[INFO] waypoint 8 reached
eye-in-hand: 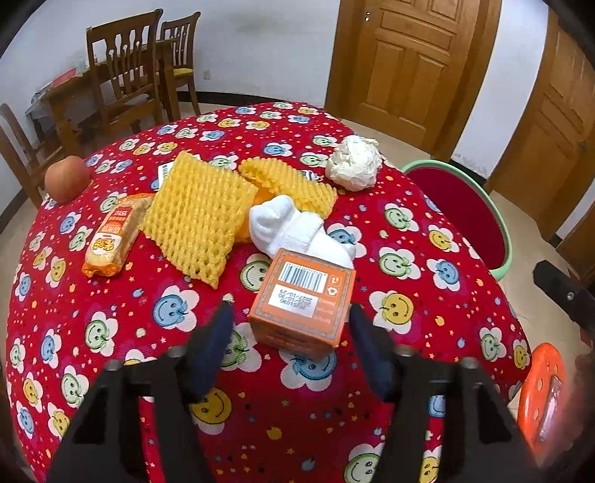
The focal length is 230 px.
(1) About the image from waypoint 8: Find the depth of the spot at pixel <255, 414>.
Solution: Approximately 0.109 meters.
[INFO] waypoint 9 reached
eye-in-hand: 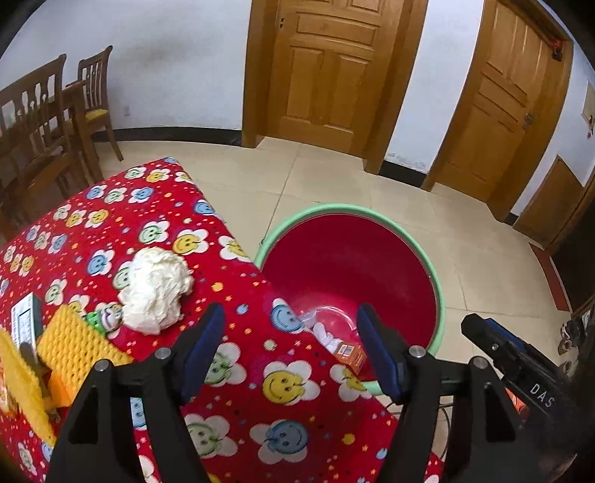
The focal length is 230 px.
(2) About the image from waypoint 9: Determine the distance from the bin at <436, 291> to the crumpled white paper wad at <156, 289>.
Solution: Roughly 0.302 meters in a straight line.
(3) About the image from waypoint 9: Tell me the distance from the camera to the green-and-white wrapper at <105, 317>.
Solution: It's roughly 0.135 meters from the lens.
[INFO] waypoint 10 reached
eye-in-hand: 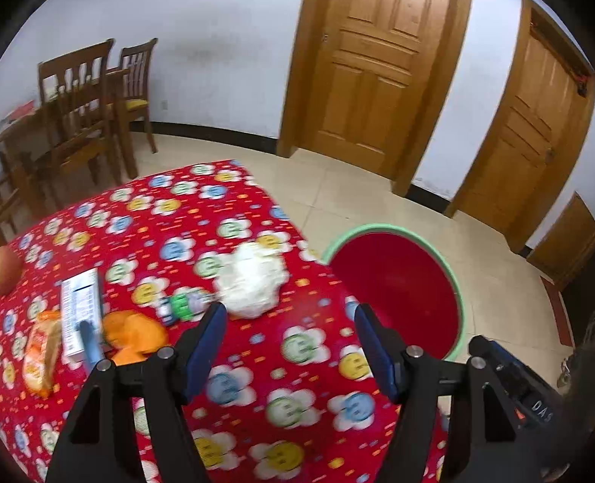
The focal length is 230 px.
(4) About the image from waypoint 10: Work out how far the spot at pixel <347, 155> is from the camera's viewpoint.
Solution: I'd estimate 1.689 meters.
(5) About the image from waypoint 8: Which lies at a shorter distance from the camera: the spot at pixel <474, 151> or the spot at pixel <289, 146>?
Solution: The spot at pixel <289, 146> is nearer.
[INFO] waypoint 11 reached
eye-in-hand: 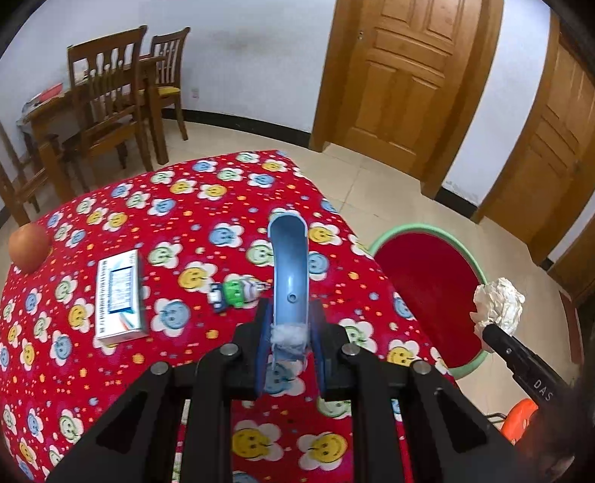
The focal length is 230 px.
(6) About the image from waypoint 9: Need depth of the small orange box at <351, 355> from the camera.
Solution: Maybe 0.369 meters.
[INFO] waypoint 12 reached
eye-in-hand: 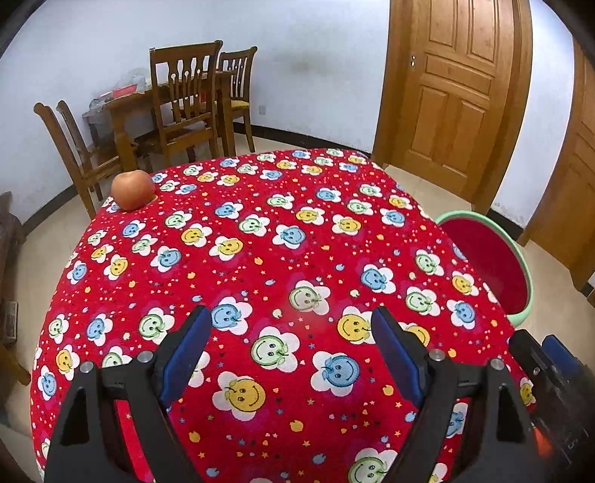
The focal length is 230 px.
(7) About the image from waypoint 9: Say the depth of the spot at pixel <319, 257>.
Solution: I'd estimate 0.375 meters.
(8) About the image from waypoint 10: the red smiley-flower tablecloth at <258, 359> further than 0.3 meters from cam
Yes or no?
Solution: No.
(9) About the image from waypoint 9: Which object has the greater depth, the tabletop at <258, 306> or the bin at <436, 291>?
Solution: The bin is farther.
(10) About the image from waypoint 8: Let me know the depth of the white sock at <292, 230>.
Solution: Estimated at 0.144 meters.
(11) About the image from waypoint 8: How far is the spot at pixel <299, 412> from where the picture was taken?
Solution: 0.112 meters, roughly.
